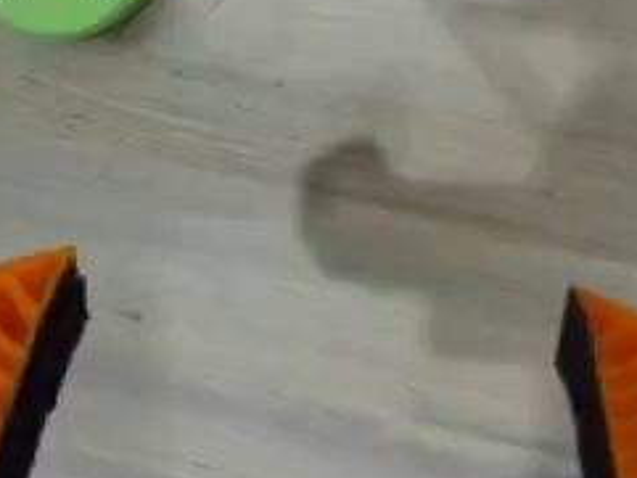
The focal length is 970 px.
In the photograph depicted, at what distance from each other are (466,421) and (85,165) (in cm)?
20.8

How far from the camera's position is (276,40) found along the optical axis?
1.378 feet

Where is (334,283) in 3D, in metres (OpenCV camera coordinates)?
(0.007, 0.020, 0.433)

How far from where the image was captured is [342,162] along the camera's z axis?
42.4 centimetres

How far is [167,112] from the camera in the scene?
0.433 m

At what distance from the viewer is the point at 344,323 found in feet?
1.427

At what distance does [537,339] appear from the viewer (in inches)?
16.63

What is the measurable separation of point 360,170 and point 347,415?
0.112 metres

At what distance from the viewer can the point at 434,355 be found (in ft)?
1.414

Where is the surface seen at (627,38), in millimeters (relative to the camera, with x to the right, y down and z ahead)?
(126, -82, 398)

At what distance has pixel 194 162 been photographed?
0.434 meters

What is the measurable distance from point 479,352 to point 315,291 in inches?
3.01

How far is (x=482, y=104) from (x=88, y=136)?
178 millimetres

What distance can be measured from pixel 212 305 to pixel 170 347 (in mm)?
29

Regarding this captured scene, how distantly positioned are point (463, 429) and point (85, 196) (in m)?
0.201

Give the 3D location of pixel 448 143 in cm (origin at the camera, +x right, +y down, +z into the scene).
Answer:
(5.5, -4.1, 41.6)

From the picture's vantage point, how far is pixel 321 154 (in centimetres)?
42.5

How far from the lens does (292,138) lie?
42.6 centimetres
